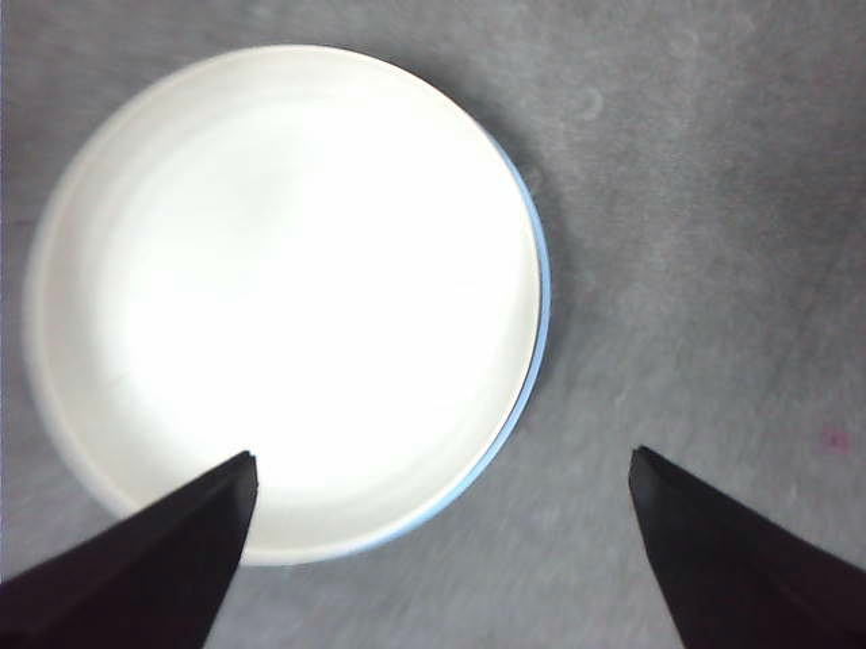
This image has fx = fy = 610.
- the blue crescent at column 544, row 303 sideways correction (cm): 3.9 to the right
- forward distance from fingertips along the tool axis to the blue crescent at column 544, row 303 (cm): 11.9
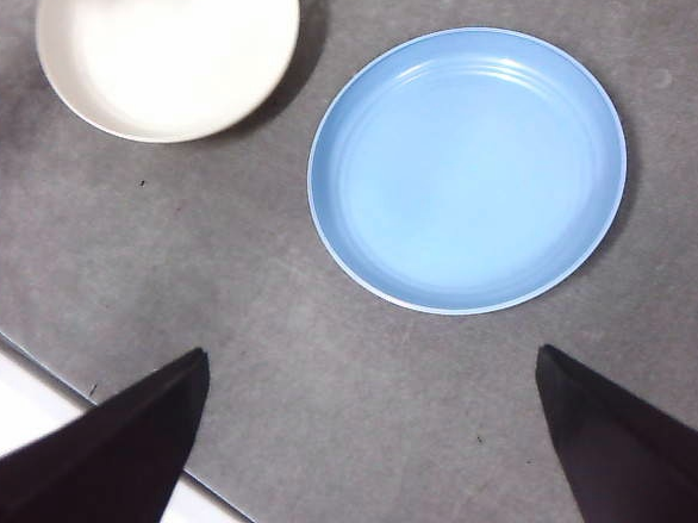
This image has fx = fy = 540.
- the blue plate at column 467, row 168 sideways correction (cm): 6.3 to the right
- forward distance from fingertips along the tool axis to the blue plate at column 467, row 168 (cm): 24.9
